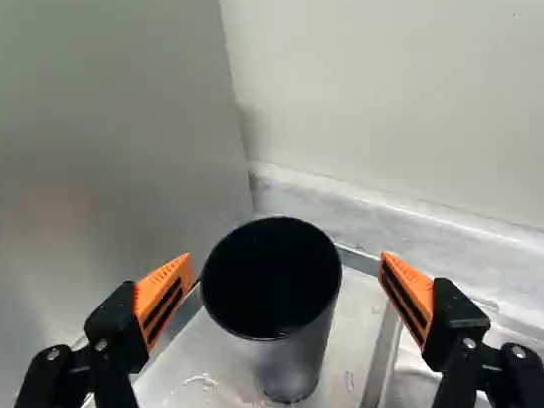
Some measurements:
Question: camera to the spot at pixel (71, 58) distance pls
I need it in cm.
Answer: 14.5

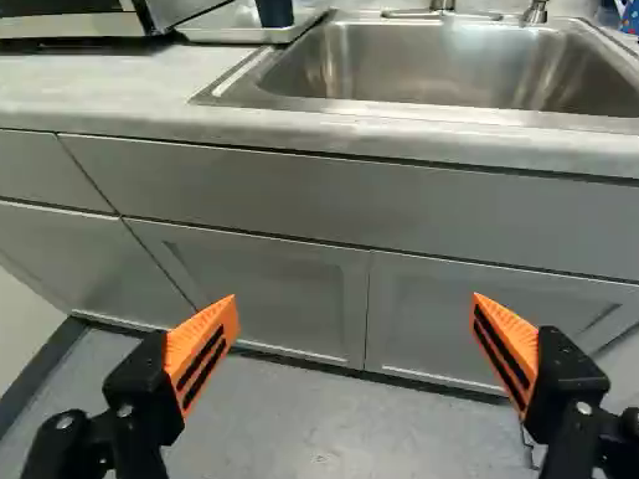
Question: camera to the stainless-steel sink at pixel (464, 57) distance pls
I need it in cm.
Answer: 58.2

